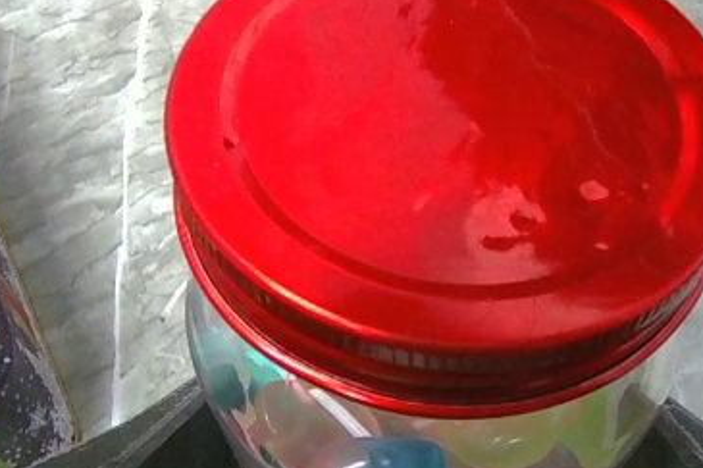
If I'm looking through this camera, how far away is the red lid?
Roughly 0.076 metres from the viewpoint.
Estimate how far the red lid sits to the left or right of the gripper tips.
0.005 metres right, roughly.
